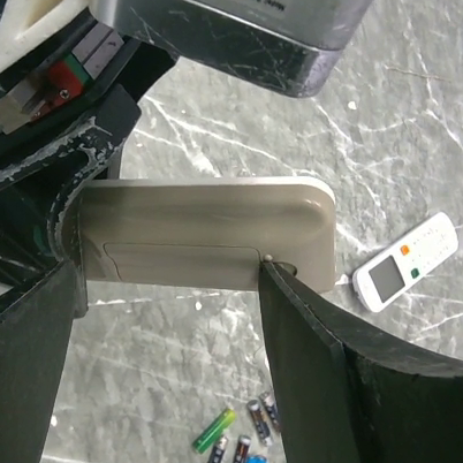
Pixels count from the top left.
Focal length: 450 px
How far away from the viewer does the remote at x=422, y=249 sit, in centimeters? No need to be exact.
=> Approximately 47 centimeters.
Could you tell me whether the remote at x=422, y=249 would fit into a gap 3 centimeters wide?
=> No.
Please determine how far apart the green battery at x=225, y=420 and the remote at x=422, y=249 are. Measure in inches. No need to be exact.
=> Approximately 10 inches.
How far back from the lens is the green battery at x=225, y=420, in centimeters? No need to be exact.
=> Approximately 38 centimeters.
